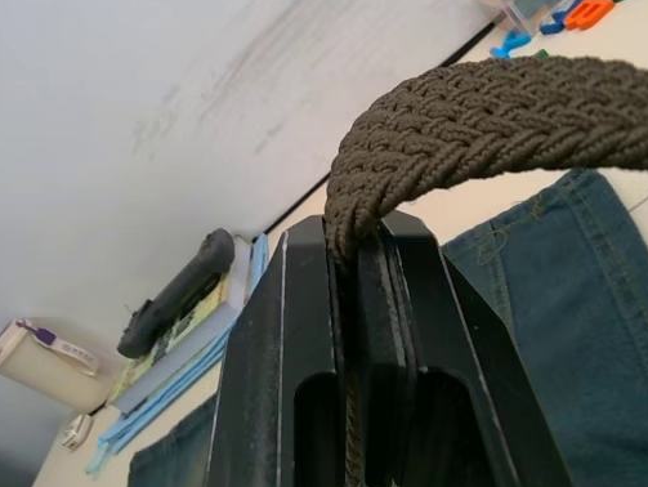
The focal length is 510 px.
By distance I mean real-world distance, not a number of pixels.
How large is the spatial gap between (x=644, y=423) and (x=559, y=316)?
0.074 metres

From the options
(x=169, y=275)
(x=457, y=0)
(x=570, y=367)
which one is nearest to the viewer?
(x=570, y=367)

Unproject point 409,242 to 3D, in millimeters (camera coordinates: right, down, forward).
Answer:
(12, 0, 74)

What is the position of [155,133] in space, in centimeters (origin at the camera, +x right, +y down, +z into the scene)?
(-22.9, -15.0, 66.6)

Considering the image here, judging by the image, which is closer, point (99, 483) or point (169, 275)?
point (99, 483)

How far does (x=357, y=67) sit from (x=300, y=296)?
603mm

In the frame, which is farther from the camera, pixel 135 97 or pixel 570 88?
pixel 135 97

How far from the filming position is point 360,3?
22.93 inches

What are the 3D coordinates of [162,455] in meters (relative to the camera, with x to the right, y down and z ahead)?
(-0.171, 0.223, 0.535)

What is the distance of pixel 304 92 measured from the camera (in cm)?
64.0

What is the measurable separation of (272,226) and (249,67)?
0.227 m

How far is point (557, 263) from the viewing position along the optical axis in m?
0.295

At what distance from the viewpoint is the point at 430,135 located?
0.225 ft

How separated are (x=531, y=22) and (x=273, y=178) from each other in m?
0.374

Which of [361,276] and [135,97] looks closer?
[361,276]

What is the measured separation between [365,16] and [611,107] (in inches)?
23.10

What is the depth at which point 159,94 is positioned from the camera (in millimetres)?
641

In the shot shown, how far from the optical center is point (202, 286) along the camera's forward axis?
671mm

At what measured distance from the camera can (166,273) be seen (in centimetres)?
77.4

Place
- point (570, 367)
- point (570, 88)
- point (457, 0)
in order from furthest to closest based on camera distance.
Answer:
point (457, 0)
point (570, 367)
point (570, 88)

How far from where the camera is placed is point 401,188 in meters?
0.068

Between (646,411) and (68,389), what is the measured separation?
2.632ft

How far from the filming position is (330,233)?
7.5 cm
